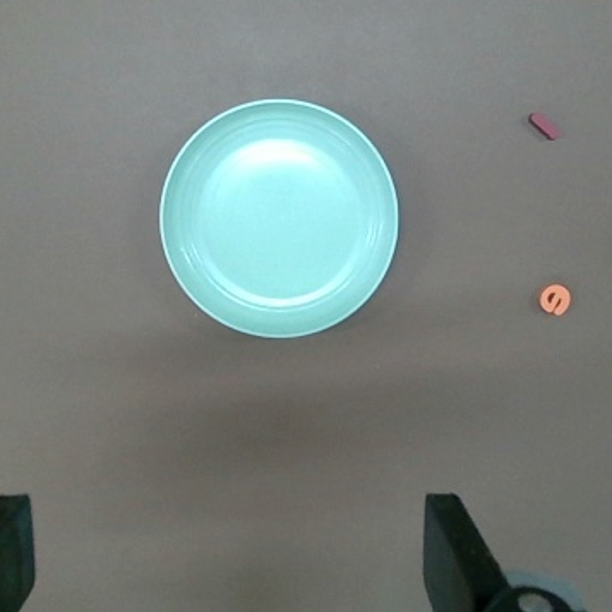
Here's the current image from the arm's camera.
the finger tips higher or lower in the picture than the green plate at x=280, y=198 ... lower
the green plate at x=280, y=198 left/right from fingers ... 0.016m to the right
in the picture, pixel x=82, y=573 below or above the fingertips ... below
